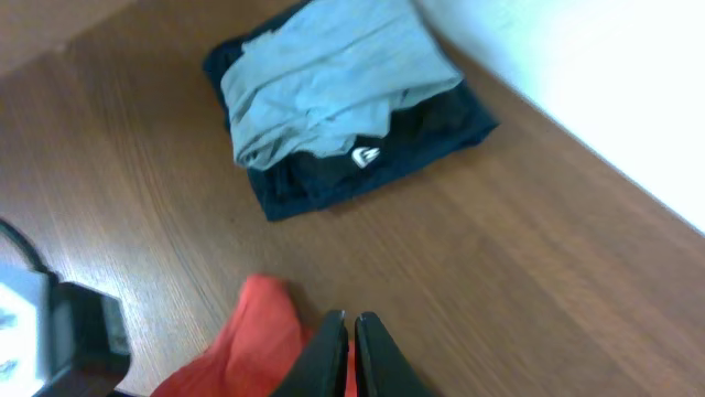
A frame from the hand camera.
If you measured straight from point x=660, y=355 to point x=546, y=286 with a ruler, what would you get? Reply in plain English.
Somewhere around 9.6 cm.

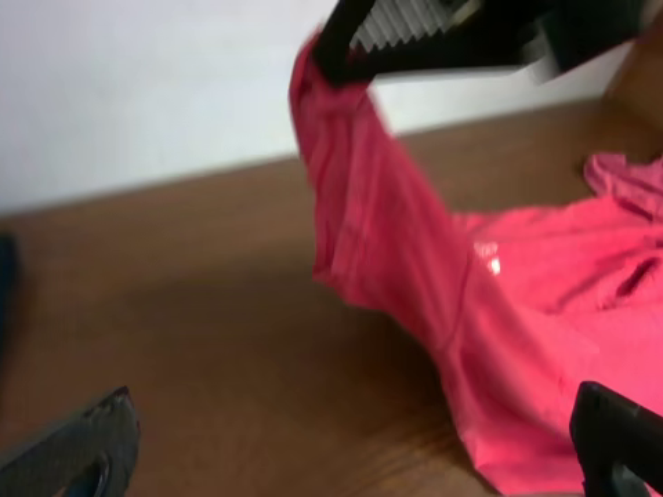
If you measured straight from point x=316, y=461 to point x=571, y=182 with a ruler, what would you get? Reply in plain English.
Somewhere around 56.0 cm.

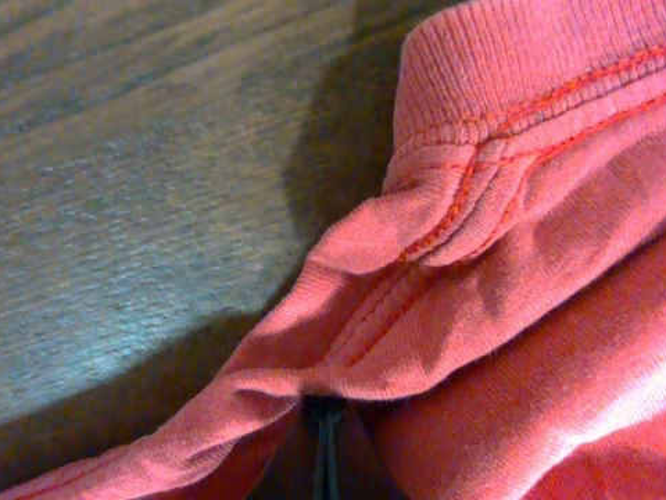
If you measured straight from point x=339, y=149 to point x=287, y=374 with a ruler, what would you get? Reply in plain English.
Somewhere around 4.2 cm.

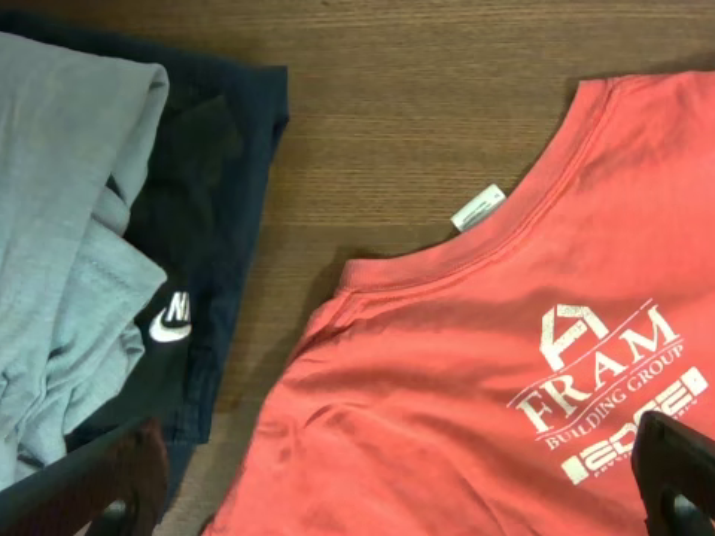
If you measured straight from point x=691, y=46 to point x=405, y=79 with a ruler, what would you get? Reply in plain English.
Somewhere around 17.4 cm.

